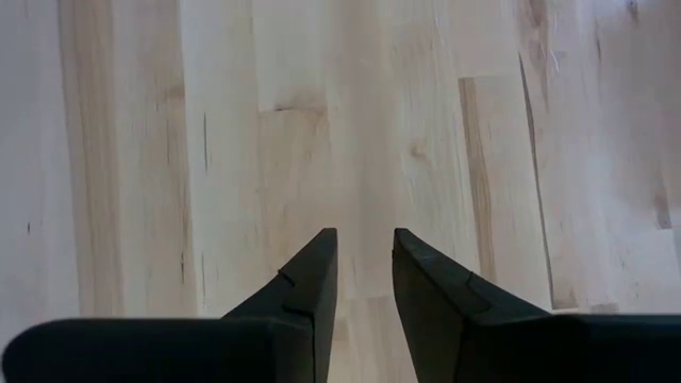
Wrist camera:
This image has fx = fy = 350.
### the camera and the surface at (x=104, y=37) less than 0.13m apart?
Nope.

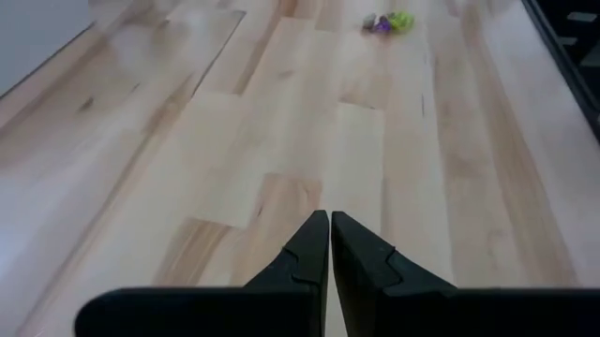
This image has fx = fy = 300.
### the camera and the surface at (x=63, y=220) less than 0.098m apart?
Nope.

